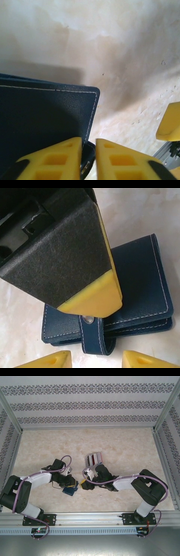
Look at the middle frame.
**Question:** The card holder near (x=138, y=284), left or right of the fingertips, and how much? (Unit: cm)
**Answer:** right 3.0 centimeters

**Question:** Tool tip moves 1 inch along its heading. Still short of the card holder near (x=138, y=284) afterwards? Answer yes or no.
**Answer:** yes

